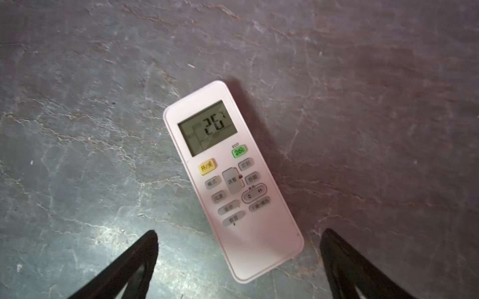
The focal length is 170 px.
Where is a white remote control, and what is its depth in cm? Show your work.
Location: (260, 239)
Opposite edges: (187, 96), (273, 268)
Size in the image = √((273 - 187)² + (268 - 96)²) = 192 px
Physical size ≈ 13.3 cm
Depth = focal length × physical size / size in the image = 170 × 13.3 / 192 = 11.8 cm
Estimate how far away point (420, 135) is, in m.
0.13
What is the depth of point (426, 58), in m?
0.14
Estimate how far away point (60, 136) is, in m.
0.15
